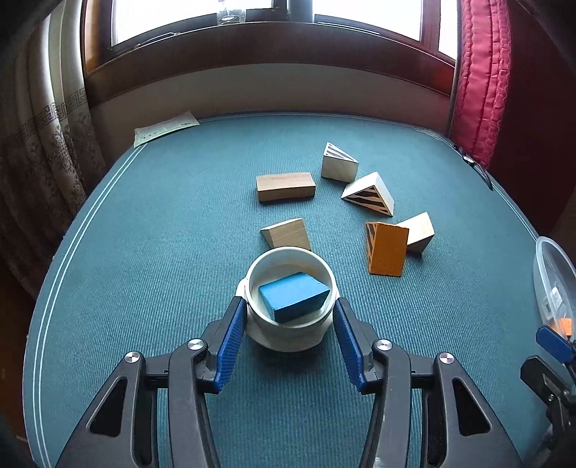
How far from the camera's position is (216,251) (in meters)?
0.177

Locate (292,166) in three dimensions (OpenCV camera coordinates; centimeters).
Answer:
(0.5, -9.8, 27.0)

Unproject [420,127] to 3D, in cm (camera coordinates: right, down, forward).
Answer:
(36.0, -31.6, 46.7)

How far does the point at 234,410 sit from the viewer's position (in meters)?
0.100

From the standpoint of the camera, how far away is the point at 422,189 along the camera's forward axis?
0.255 meters

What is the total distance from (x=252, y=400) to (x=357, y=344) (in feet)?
0.247

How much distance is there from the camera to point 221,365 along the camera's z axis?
0.228 feet

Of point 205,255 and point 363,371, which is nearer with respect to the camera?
point 363,371

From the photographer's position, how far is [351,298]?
0.153 meters

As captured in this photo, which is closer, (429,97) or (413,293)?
(413,293)

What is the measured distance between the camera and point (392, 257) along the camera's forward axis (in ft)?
0.540

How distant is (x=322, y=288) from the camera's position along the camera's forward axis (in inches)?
4.42

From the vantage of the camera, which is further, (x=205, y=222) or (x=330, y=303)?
(x=205, y=222)

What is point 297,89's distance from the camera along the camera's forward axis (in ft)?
1.432

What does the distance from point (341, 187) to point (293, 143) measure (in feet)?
0.431

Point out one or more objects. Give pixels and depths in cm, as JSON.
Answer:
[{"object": "white round plastic cup", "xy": [288, 335], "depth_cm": 10.8}, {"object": "green woven cloth", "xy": [144, 252], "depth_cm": 17.3}, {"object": "blue painted wooden block", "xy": [293, 295], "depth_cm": 11.0}, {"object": "pale wooden block", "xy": [421, 230], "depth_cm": 17.3}, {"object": "plain wooden rectangular block", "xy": [286, 186], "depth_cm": 21.7}, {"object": "plain wooden wedge", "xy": [286, 234], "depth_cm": 17.3}]

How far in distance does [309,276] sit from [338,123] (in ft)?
1.295

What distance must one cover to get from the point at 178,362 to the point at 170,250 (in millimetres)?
134
